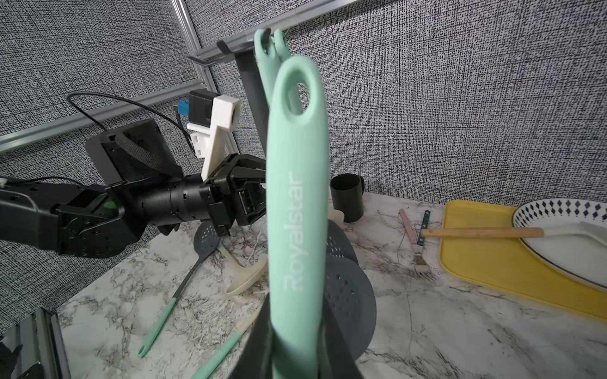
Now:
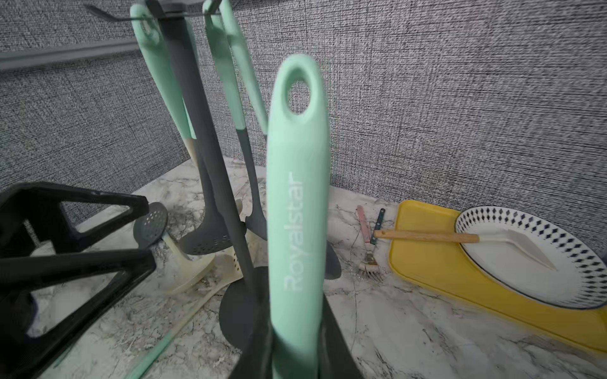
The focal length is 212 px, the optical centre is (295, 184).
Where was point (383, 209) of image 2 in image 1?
[428, 211]
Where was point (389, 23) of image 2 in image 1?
[415, 32]
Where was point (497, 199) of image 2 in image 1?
[561, 190]
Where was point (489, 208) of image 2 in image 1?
[553, 201]
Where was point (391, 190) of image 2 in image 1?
[434, 192]
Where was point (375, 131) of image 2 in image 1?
[410, 134]
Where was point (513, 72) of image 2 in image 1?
[557, 56]
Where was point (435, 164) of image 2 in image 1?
[481, 159]
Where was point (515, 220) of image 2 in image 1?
[588, 211]
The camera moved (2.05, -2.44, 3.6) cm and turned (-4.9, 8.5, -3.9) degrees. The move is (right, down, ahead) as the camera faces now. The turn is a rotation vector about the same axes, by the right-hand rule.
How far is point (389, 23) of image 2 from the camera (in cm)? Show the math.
In image 1: (415, 32)
Lens distortion: small, but non-square pixels can throw off triangulation
Depth by eye ≈ 41.3 cm
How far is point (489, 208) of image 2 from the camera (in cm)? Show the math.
In image 1: (553, 201)
Lens distortion: small
Without the rotation = (553, 201) rotated by (4.9, -8.5, 3.9) degrees = (485, 196)
Parallax in y = 196 - 208 = -12 px
Pixels from centre = 196 - 184 = 12 px
Depth = (focal length × move down - pixels from centre × move ahead) / parallax = (212 × (-2.44) - 12 × 3.6) / (-12) = (-517.28 - 43.2) / (-12) = -560.48 / (-12) = 46.7 cm
